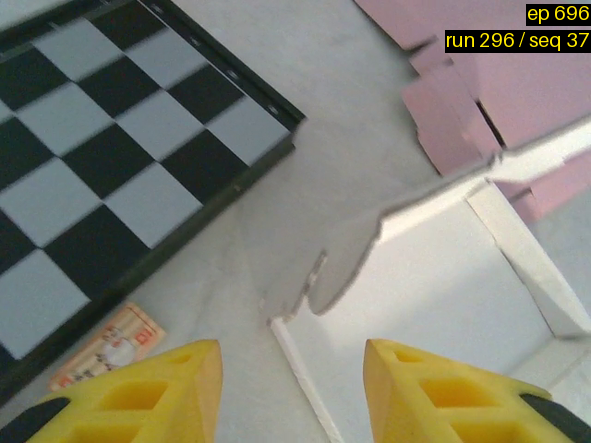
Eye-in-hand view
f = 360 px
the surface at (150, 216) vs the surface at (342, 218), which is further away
surface at (342, 218)

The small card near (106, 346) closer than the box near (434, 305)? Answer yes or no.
yes

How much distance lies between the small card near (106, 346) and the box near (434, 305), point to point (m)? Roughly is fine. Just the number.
0.22

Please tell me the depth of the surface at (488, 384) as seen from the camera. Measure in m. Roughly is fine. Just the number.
0.07

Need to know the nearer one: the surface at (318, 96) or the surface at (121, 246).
surface at (121, 246)

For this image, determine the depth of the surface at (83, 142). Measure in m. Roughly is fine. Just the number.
0.22

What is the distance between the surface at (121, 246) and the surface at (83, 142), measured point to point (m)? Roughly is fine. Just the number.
0.07

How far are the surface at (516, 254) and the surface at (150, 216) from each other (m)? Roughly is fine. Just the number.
0.28

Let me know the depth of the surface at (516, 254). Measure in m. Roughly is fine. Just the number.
0.29

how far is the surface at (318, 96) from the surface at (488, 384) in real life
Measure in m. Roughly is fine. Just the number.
0.29

